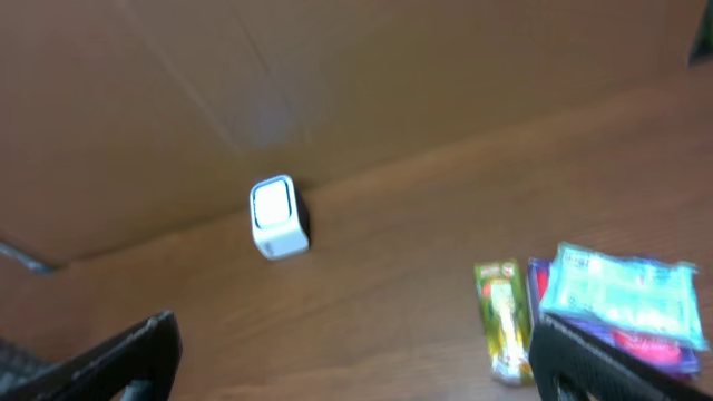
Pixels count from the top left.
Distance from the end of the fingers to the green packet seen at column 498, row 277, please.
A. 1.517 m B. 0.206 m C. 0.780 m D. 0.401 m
D.

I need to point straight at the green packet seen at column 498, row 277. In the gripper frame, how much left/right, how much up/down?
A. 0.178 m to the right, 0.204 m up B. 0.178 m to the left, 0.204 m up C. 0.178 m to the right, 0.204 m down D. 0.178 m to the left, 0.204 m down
C.

